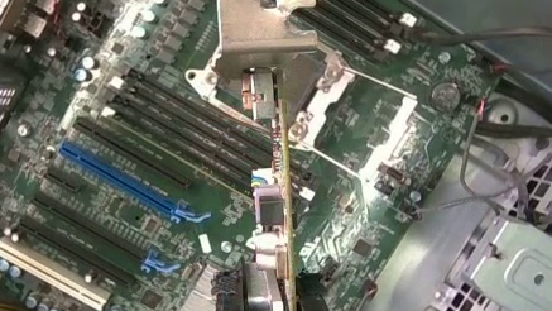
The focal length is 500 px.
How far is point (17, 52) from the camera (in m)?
0.330
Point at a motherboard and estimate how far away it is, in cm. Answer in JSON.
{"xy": [108, 206], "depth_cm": 35.1}
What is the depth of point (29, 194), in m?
0.349
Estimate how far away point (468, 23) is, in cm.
32.1
